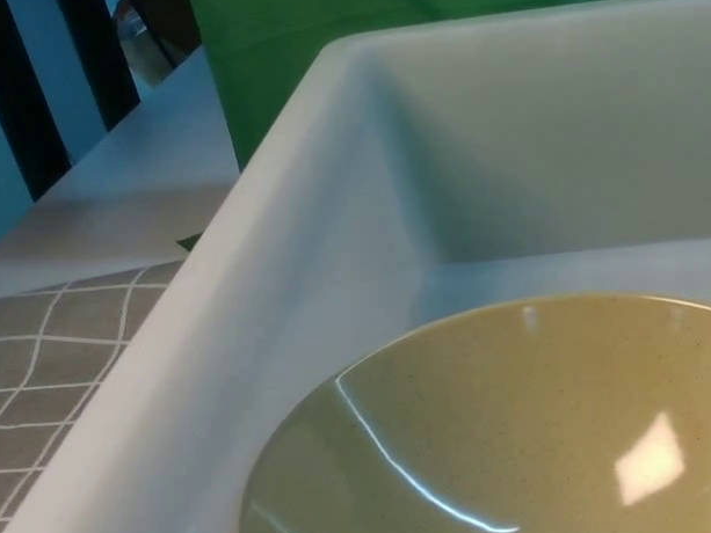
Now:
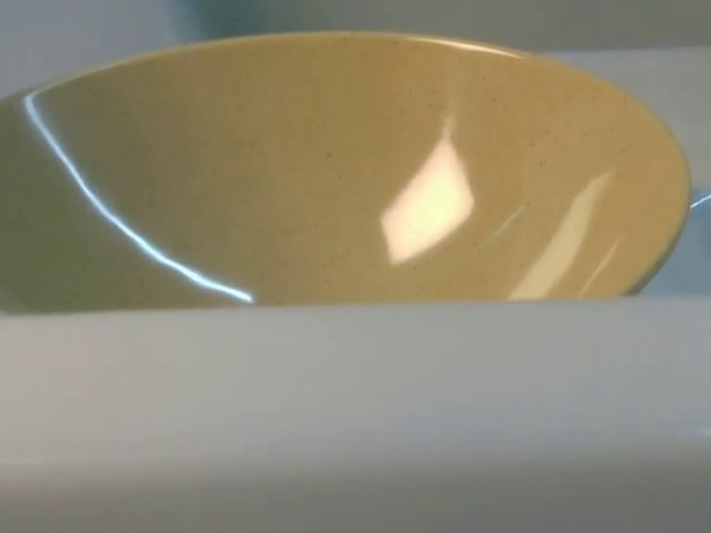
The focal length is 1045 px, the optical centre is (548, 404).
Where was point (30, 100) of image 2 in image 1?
[339, 380]
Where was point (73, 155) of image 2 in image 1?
[376, 424]
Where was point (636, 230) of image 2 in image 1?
out of view
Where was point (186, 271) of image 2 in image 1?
[461, 507]
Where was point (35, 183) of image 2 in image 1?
[352, 454]
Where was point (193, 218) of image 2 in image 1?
[463, 461]
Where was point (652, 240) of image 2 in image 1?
out of view
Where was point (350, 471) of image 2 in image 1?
out of view
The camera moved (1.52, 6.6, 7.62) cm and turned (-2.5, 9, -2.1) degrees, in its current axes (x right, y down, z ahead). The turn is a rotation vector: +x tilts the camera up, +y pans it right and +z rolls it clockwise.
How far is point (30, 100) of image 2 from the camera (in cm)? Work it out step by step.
In image 1: (339, 380)
Lens distortion: small
With the camera's turn undone = (339, 380) rotated by (2.5, -9, 2.1) degrees = (163, 321)
Parallax in y = 321 − 100 = 221 px
Pixels from centre = 321 − 404 = -83 px
Depth = (focal length × move down − pixels from centre × move ahead) ÷ parallax = (1045 × 6.6 − (-83) × 7.62) ÷ 221 = (6897 − (-632.46)) ÷ 221 = 7529.46 ÷ 221 = 34.1 cm
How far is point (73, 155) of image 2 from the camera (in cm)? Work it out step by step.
In image 1: (376, 424)
Lens distortion: small
With the camera's turn undone = (376, 424) rotated by (2.5, -9, 2.1) degrees = (202, 369)
Parallax in y = 369 − 155 = 214 px
Pixels from centre = 369 − 404 = -35 px
Depth = (focal length × move down − pixels from centre × move ahead) ÷ parallax = (1045 × 6.6 − (-35) × 7.62) ÷ 214 = (6897 − (-266.7)) ÷ 214 = 7163.7 ÷ 214 = 33.5 cm
